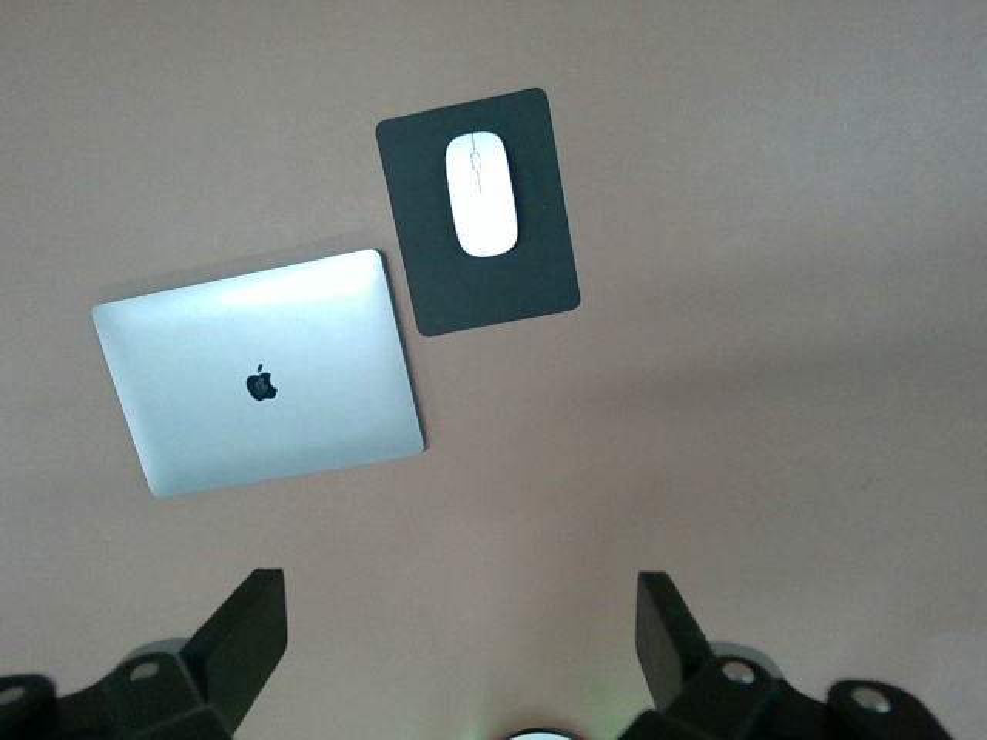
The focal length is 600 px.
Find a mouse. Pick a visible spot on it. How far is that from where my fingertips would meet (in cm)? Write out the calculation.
Where the fingertips would meet: pixel (460, 602), depth ≈ 16.4 cm
Mouse: pixel (478, 170), depth ≈ 54.8 cm
Forward = object depth - fingertip depth = 54.8 - 16.4 = 38.4 cm
Right of the fingertips ≈ -0.8 cm
Down from the fingertips ≈ -25.2 cm
Total distance = sqrt(forward^2 + right^2 + down^2) = sqrt(38.4^2 + (-0.8)^2 + (-25.2)^2) = 45.9 cm
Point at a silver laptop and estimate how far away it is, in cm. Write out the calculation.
Position in the image: (262, 376)
Edge pixels: (122, 407), (402, 349)
Size in the image = sqrt((402 - 122)^2 + (407 - 349)^2) = 286 px
Physical size ≈ 30.6 cm
Distance from the camera = focal length * physical size / size in the image = 600 * 30.6 / 286 = 64.2 cm
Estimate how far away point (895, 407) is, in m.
0.60
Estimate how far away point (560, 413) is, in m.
0.62
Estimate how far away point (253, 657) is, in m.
0.13
